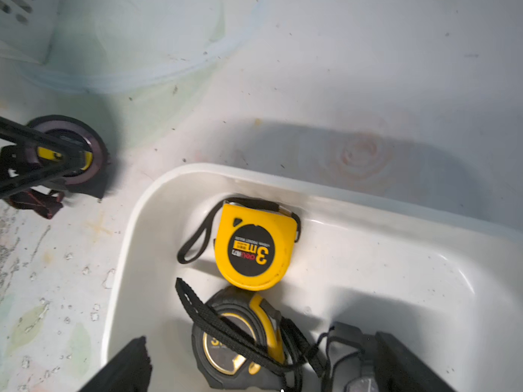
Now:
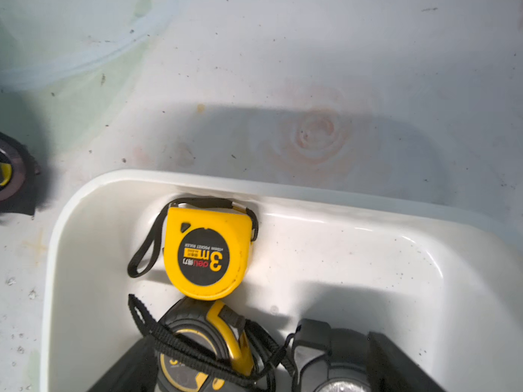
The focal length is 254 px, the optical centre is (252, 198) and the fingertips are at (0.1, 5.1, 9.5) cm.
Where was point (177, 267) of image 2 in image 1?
[226, 257]
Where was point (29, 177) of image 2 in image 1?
[103, 165]
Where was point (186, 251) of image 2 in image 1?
[236, 243]
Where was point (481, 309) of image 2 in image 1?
[512, 330]
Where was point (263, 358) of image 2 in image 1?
[292, 356]
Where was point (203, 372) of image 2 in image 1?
[242, 355]
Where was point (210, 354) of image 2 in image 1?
[250, 339]
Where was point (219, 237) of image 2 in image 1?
[267, 234]
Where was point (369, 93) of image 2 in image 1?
[411, 122]
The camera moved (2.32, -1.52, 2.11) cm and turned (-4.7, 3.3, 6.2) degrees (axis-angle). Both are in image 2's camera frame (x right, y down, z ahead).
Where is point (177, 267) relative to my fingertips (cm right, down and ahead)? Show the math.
Same point in image 1: (226, 257)
Lens distortion: small
Without the rotation = (226, 257) rotated by (4.7, -3.3, -6.2) degrees = (217, 239)
Parallax in x = 217 − 177 = 40 px
Pixels from centre = 217 − 252 = -35 px
Depth = (focal length × move right − pixels from centre × move ahead) ÷ parallax = (254 × 2.32 − (-35) × 2.11) ÷ 40 = (589.28 − (-73.85)) ÷ 40 = 663.13 ÷ 40 = 16.6 cm
Right of the camera ≈ -4.9 cm
Down from the camera ≈ 4.2 cm
Offset = (right, down, depth) − fingertips = (-4.9, 4.2, 16.6) − (0.1, 5.1, 9.5) = (-5.0, -0.9, 7.1) cm
Between the fingers? no
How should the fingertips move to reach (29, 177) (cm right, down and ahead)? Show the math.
Same point in image 1: (103, 165)
Lens distortion: small
Without the rotation = (103, 165) rotated by (4.7, -3.3, -6.2) degrees = (77, 160)
Parallax in x = 77 − 29 = 48 px
Pixels from centre = 77 − 252 = -175 px
Depth = (focal length × move right − pixels from centre × move ahead) ÷ parallax = (254 × 2.32 − (-175) × 2.11) ÷ 48 = (589.28 − (-369.25)) ÷ 48 = 958.53 ÷ 48 = 20.0 cm
Right of the camera = (x − centre x) × depth ÷ focal length = (29 − 252) × 20.0 ÷ 254 = -17.6 cm
Down from the camera = (y − centre y) × depth ÷ focal length = (177 − 198) × 20.0 ÷ 254 = -1.7 cm
Offset = (right, down, depth) − fingertips = (-17.6, -1.7, 20.0) − (0.1, 5.1, 9.5) = (-17.7, -6.8, 10.5) cm
Between the fingers? no
